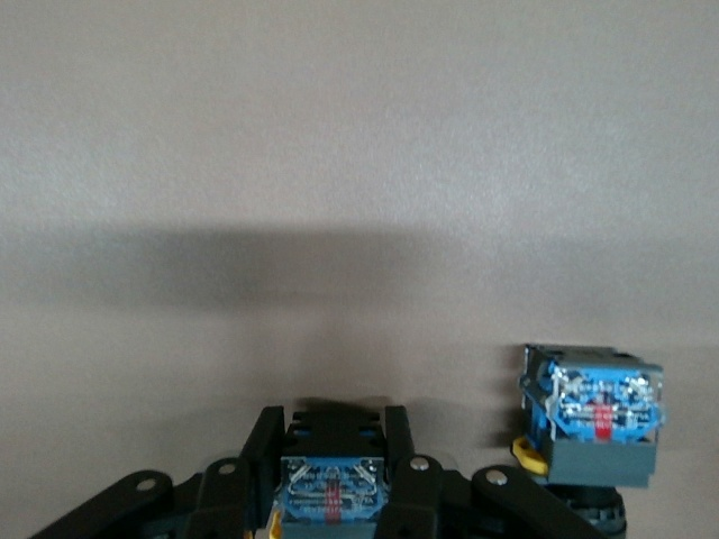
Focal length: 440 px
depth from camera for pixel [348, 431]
About 15.1 cm.
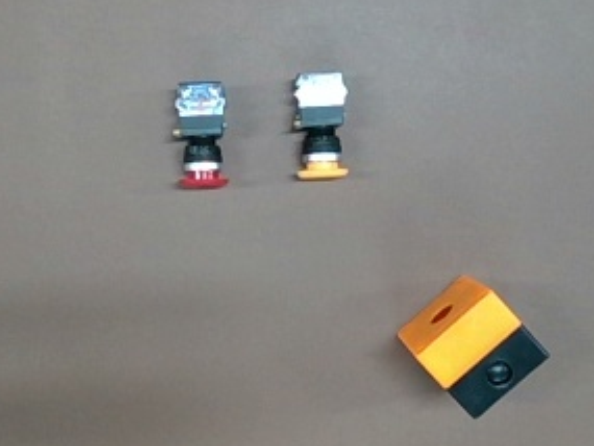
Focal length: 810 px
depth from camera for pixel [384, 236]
About 64.7 cm.
